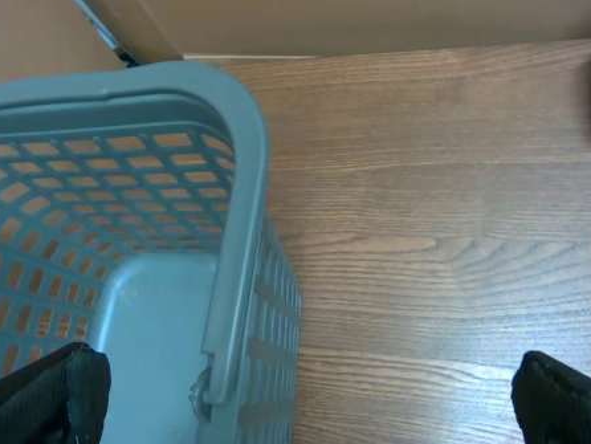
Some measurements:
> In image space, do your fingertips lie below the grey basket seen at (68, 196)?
Yes.
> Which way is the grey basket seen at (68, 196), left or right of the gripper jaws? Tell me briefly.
Hmm, left.
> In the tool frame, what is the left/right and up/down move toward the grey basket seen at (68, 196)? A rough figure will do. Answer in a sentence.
It's 21 centimeters to the left and 8 centimeters down in the gripper's frame.
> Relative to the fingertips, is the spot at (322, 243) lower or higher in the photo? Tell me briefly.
The spot at (322, 243) is higher in the photo.
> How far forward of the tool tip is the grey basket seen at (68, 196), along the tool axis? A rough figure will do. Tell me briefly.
About 27 centimeters along the axis.
